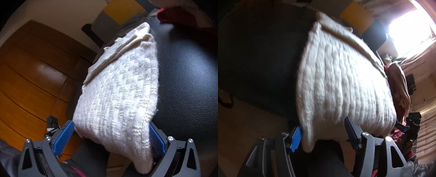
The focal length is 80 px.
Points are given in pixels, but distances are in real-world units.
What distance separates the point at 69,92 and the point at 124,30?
107.0 centimetres

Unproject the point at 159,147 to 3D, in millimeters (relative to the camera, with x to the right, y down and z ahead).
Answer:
(52, 55, 62)

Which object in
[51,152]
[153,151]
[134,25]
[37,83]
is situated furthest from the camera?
[37,83]

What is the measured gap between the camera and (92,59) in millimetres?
1511

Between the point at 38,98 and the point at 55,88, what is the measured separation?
0.967 feet

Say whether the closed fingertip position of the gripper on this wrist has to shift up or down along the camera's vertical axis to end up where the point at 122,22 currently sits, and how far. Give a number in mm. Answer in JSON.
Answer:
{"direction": "up", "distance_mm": 881}

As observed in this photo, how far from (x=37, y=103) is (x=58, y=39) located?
1.222m

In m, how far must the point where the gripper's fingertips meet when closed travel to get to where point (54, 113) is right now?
1.110

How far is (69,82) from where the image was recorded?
116.7 cm

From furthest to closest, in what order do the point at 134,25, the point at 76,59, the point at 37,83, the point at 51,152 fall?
the point at 76,59 > the point at 37,83 > the point at 134,25 > the point at 51,152

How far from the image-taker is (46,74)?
3.187ft

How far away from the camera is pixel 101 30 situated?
0.916m

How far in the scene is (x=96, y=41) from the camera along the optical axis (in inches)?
46.48

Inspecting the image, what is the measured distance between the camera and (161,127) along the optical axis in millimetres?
93

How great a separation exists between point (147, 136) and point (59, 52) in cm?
158.2

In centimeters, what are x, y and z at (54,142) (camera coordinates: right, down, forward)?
(-5.3, 4.7, 5.8)

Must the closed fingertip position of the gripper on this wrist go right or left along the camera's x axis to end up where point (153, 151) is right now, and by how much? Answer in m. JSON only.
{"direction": "right", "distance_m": 0.055}

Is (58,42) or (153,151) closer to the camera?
(153,151)

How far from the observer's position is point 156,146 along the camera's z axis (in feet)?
0.222

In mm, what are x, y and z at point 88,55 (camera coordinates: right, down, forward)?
(-392, -746, 1486)

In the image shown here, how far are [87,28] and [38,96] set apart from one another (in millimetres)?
1253

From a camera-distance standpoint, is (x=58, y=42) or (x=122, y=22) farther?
(x=58, y=42)

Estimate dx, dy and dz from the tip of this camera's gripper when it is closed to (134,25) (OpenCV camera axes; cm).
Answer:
(22.7, -65.8, 42.3)

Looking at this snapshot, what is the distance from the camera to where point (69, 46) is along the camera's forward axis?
4.189 feet

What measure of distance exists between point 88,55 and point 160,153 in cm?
171.3

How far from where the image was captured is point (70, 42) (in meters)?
1.291

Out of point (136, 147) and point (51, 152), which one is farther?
point (136, 147)
